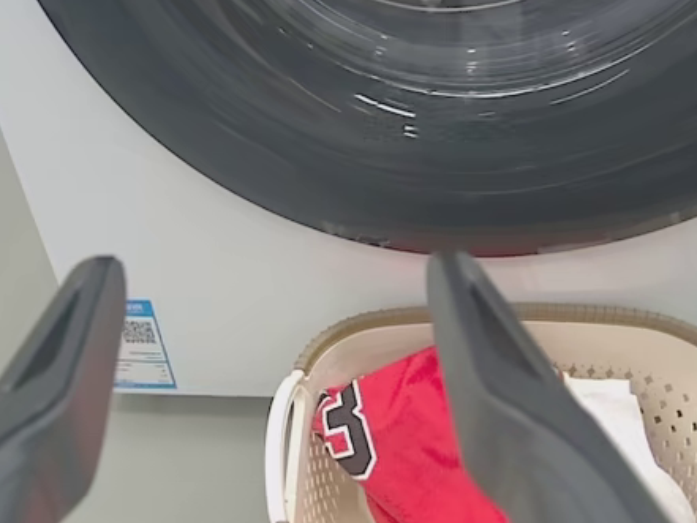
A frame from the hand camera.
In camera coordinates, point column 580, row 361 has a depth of 20.8 inches.
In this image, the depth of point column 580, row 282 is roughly 20.4 inches.
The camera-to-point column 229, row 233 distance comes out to 20.2 inches.
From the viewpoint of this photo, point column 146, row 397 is 24.1 inches away.
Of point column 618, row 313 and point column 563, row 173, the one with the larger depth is point column 618, row 313.
